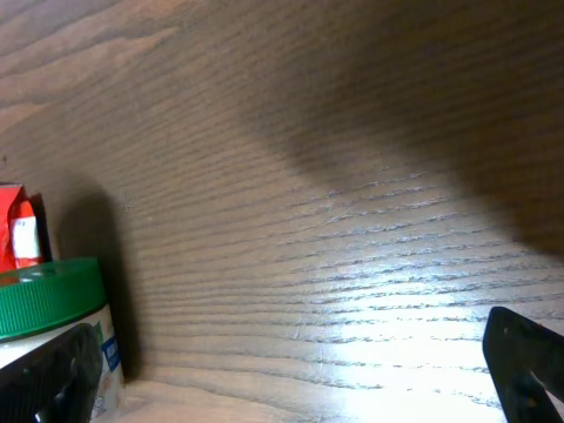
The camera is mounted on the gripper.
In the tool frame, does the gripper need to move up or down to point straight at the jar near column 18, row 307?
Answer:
Down.
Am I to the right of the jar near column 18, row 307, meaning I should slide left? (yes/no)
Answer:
Yes
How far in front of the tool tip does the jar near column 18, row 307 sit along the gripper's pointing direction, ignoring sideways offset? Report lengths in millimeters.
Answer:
Approximately 62 millimeters.
